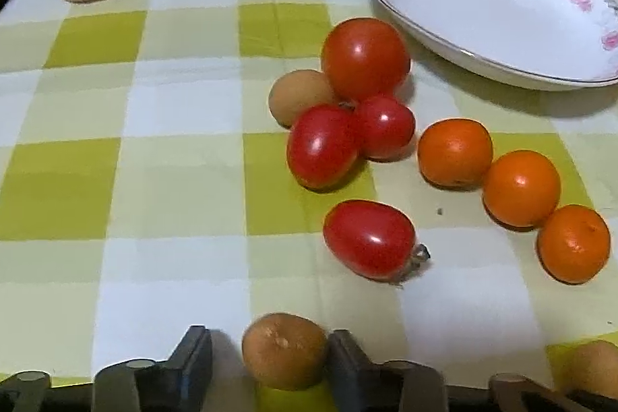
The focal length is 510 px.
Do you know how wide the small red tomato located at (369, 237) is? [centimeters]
3 cm.
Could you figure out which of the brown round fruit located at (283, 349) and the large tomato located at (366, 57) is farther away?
The large tomato.
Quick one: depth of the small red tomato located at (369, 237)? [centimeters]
18 cm.
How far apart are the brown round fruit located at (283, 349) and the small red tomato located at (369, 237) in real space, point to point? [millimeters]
52 mm.
